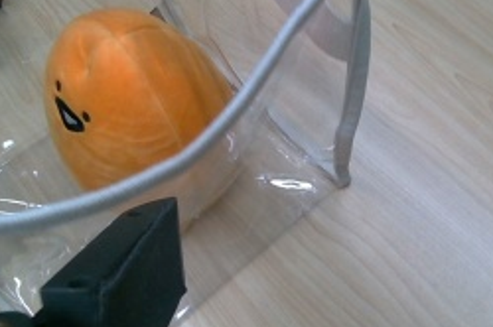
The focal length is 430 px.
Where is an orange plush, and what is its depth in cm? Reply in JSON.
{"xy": [137, 85], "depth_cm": 22.4}
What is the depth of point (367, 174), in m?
0.339
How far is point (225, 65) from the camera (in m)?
0.379
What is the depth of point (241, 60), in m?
0.382
